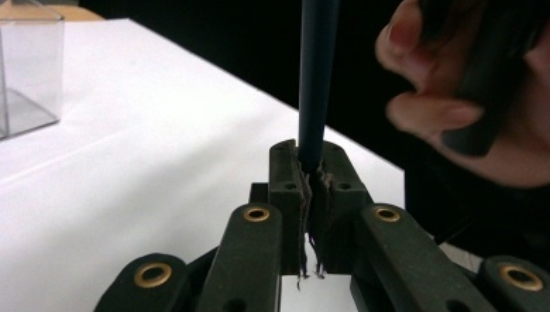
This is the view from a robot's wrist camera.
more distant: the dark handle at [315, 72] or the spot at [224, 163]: spot at [224, 163]
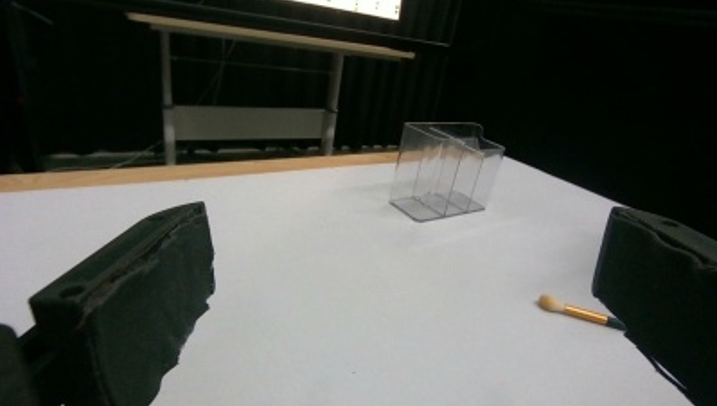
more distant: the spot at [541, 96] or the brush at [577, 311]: spot at [541, 96]
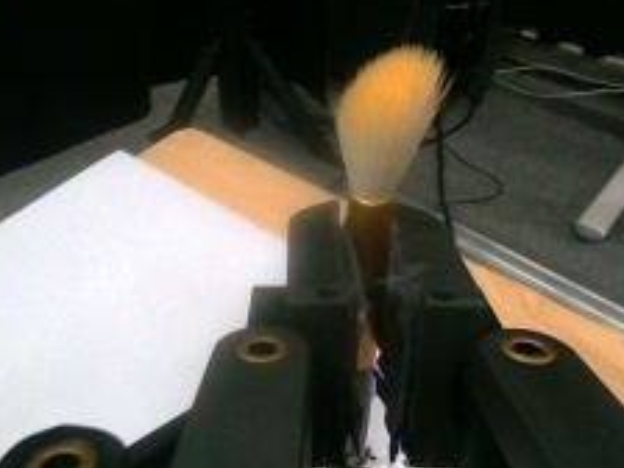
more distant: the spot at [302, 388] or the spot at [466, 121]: spot at [466, 121]
